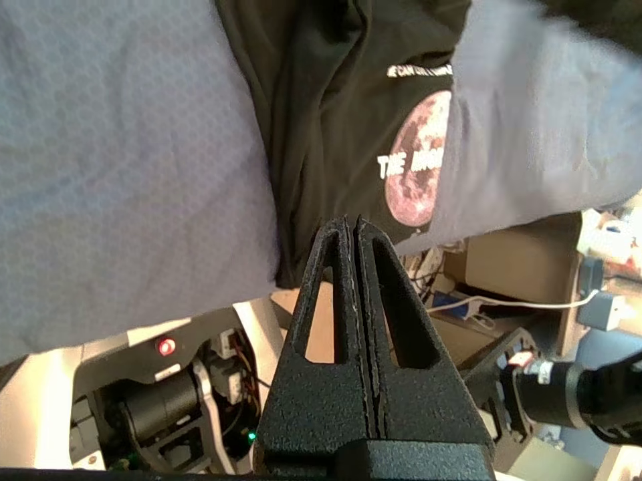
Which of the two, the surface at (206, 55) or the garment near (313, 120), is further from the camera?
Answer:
garment near (313, 120)
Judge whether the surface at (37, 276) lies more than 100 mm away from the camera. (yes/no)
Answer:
Yes.
